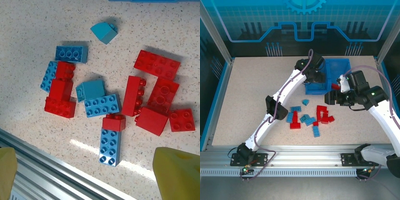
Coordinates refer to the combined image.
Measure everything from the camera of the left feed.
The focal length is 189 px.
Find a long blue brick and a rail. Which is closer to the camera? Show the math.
Long blue brick: at (109, 144), depth ≈ 32.2 cm
Rail: at (23, 142), depth ≈ 45.5 cm
Compare the depths: 32.2 < 45.5
Answer: long blue brick
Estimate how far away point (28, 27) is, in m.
0.461
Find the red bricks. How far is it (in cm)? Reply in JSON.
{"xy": [157, 64], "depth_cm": 29.3}
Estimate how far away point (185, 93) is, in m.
0.288
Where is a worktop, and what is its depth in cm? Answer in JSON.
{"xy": [13, 27], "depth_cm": 48.7}
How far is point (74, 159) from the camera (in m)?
0.381
